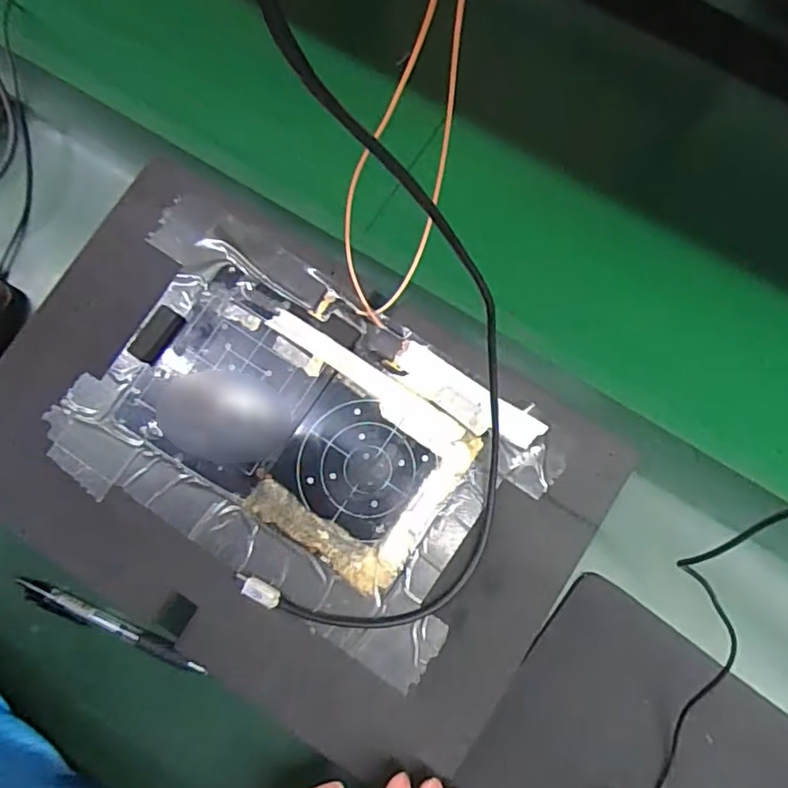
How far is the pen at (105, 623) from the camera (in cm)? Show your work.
Opposite edges: (15, 582), (206, 671)
Physical size across the view ≈ 13.7 cm
Size in the image = sqrt((206 - 15)^2 + (671 - 582)^2) = 211 px
Focal length ≈ 600 px
Distance from the camera = focal length * physical size / size in the image = 600 * 13.7 / 211 = 39.0 cm
